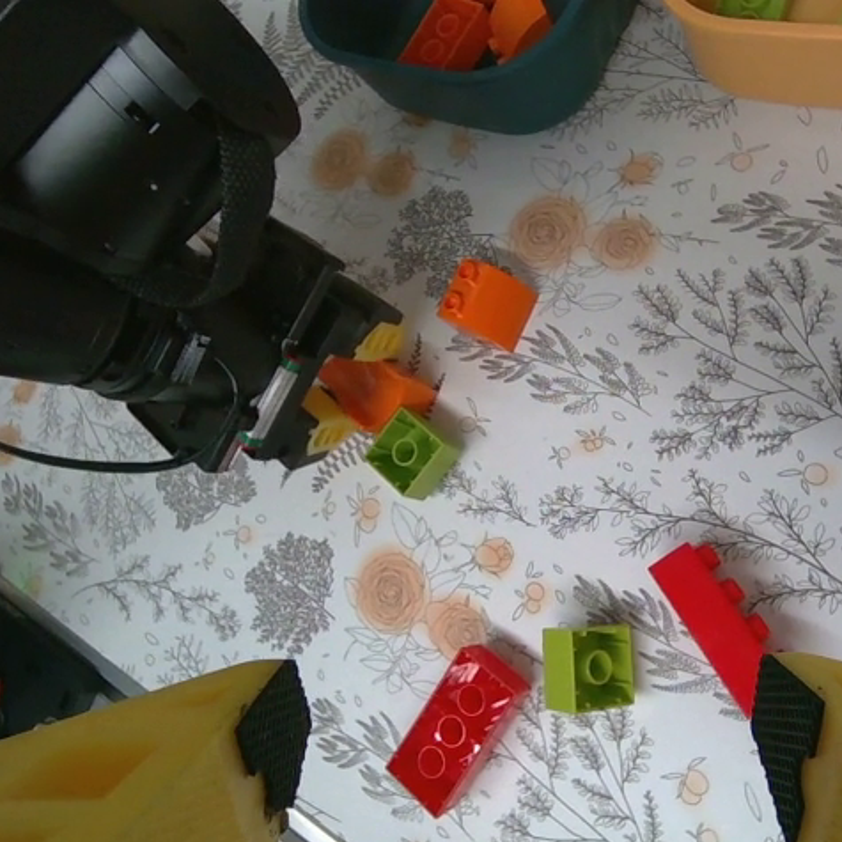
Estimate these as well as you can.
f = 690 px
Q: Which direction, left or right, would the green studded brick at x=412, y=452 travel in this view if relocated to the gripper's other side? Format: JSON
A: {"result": "right"}
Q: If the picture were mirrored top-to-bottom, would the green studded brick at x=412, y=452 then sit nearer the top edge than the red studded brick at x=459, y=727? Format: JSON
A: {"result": "no"}
